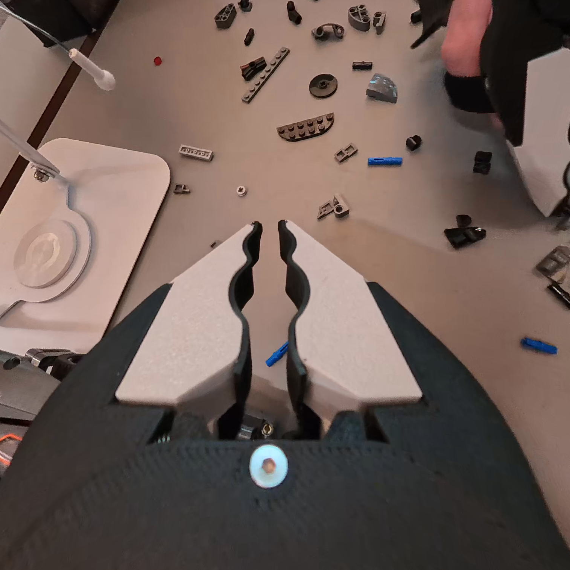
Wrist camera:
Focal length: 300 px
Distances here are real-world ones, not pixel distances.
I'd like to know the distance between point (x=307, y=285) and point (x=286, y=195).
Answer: Taking depth into account, point (x=307, y=285) and point (x=286, y=195) are 15.5 centimetres apart.
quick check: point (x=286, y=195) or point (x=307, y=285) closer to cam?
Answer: Looking at point (x=286, y=195) and point (x=307, y=285), the camera sits closer to point (x=307, y=285).
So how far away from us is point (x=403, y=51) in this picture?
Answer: Looking through the camera, point (x=403, y=51) is about 23.8 centimetres away.
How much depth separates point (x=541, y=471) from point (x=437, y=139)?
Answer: Relative to point (x=541, y=471), point (x=437, y=139) is further back by 4.3 centimetres.
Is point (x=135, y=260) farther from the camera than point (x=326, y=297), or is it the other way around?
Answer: For point (x=135, y=260) versus point (x=326, y=297), the deeper object is point (x=135, y=260).
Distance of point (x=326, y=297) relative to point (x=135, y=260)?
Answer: Point (x=135, y=260) and point (x=326, y=297) are 20.4 centimetres apart.
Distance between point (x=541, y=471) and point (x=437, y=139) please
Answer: A string stretched from point (x=541, y=471) to point (x=437, y=139) would measure 21.0 centimetres.
